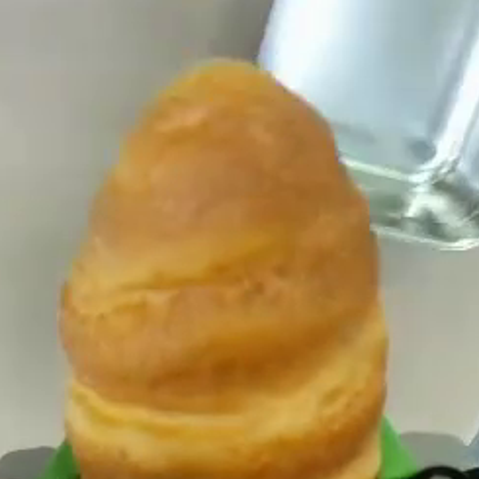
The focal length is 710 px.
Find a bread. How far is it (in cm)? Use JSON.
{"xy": [223, 333], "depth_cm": 8.7}
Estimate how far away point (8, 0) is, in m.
0.28
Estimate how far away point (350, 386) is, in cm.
9.4
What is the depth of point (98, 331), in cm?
9.4
